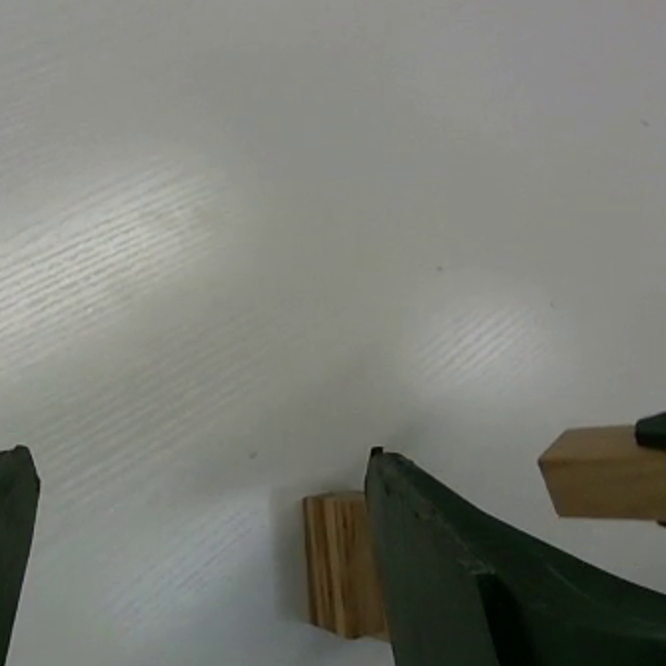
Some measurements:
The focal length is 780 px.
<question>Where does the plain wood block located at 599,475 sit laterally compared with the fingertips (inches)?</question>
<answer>6.2 right</answer>
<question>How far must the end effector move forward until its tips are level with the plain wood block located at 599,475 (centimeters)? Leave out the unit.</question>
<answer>8.9</answer>
